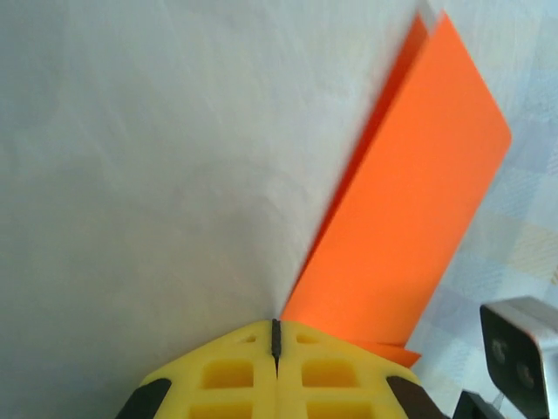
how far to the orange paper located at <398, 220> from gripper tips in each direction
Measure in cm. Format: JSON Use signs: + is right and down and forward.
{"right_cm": 4.3, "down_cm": -1.7, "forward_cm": 3.8}
